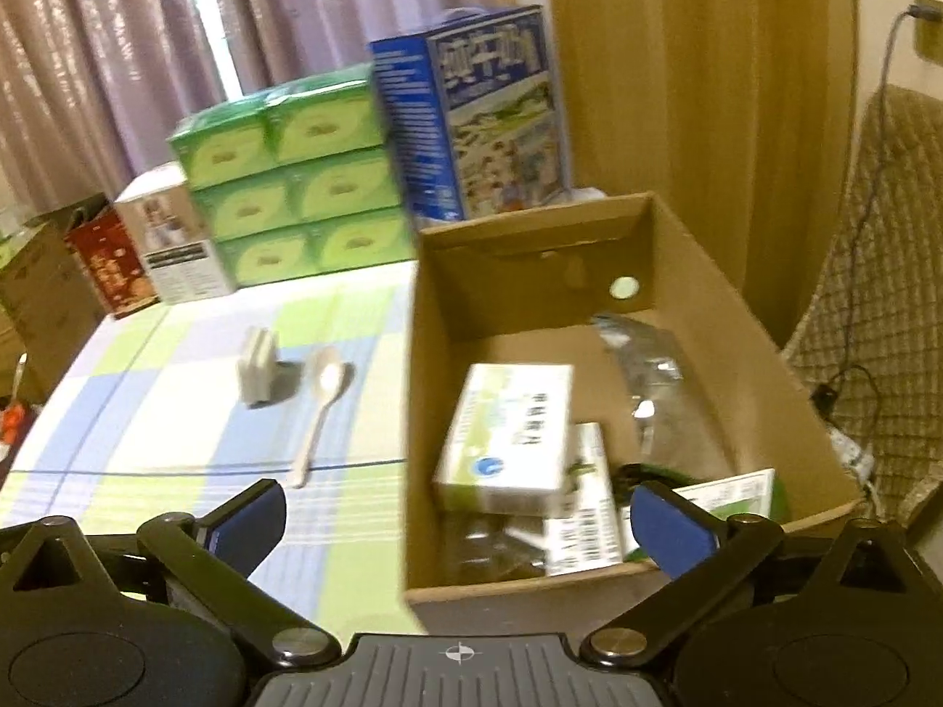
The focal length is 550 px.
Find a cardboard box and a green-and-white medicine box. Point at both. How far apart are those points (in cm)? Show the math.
Cardboard box: pixel (466, 91), depth: about 55.9 cm
Green-and-white medicine box: pixel (506, 457), depth: about 31.5 cm
Difference across the image: about 35.6 cm
Depth difference = 55.9 - 31.5 = 24.4 cm
Distance = sqrt(difference across the image^2 + depth difference^2) = sqrt(35.6^2 + 24.4^2) = 43.2 cm
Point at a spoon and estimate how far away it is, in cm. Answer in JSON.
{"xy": [329, 369], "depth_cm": 55.5}
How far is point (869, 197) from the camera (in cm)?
59.6
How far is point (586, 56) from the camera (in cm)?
63.6
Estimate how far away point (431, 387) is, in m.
0.383
